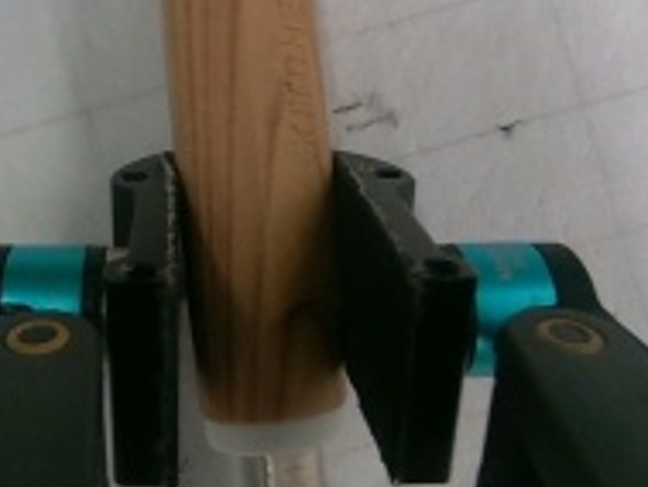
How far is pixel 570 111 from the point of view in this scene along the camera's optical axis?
0.12 metres

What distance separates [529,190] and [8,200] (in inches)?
3.04

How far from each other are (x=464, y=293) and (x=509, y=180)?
5.4 centimetres

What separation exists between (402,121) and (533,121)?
0.02 m

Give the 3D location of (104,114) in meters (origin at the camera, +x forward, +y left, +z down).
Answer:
(0.106, 0.032, -0.019)

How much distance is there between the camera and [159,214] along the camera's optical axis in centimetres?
7.6

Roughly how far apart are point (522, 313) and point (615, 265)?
0.181ft

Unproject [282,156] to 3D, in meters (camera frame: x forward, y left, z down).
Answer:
(0.084, 0.005, -0.010)

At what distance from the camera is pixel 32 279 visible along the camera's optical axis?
69 mm

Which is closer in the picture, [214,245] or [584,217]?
[214,245]

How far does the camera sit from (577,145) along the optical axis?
4.68 inches

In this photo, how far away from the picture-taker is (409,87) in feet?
0.37

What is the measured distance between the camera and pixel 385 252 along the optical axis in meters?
0.07

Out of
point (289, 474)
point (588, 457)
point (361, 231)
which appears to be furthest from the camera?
point (289, 474)

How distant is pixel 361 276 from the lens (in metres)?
0.08

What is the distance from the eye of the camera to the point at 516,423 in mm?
66

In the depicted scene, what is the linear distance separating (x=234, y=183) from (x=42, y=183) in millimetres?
38

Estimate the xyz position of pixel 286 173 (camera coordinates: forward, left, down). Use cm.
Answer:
(8.3, 0.4, -0.8)

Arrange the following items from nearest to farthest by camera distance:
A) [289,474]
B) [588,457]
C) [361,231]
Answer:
1. [588,457]
2. [361,231]
3. [289,474]

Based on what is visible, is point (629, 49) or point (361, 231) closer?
point (361, 231)

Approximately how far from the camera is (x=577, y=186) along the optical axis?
0.391ft

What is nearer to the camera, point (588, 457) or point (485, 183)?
point (588, 457)
